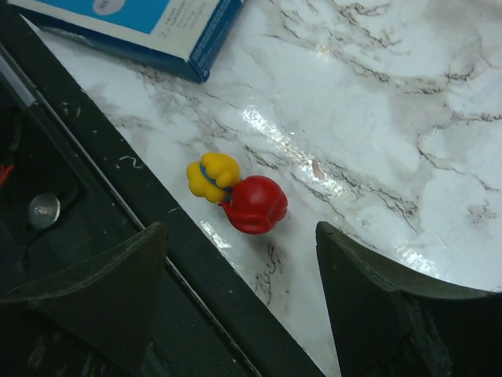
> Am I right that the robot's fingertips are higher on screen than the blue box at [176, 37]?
No.
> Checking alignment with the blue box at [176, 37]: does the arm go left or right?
Confirmed: left.
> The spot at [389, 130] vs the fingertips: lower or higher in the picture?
In the picture, the spot at [389, 130] appears higher than the fingertips.
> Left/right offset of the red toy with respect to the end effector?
Around 8 mm to the right.
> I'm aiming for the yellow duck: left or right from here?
Pretty sure it's left.
